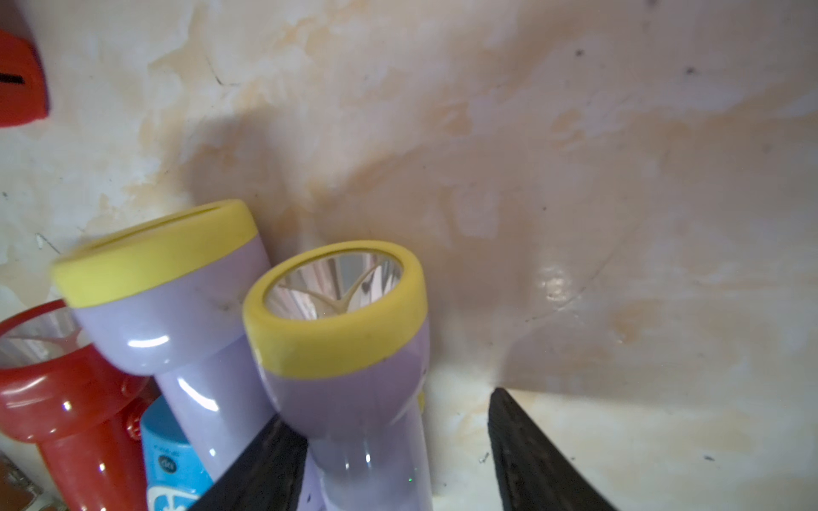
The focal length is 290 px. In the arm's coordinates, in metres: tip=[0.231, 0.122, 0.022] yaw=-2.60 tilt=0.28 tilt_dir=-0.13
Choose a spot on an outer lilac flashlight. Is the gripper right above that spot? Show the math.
Outer lilac flashlight: pixel (349, 353)
Spot straight below the gripper: (400, 408)
Gap right in the image ≈ -0.005 m
Gap up in the image ≈ 0.039 m
Image right, in the arm's axes = (cos(yaw), sin(yaw)) = (cos(-2.60), sin(-2.60)) = (-0.857, -0.516)
Image up, in the arm's axes = (-sin(yaw), cos(yaw)) = (0.516, -0.857)
Move = gap right × image right + gap up × image up = -0.005 × (-0.857, -0.516) + 0.039 × (0.516, -0.857) = (0.024, -0.031) m
New position = tip + move = (0.231, 0.122) + (0.024, -0.031) = (0.255, 0.091) m
Distance to move = √(0.024² + (-0.031)²) = 0.039 m
Lined up (within 0.02 m)? 0.039 ≥ 0.02, so no
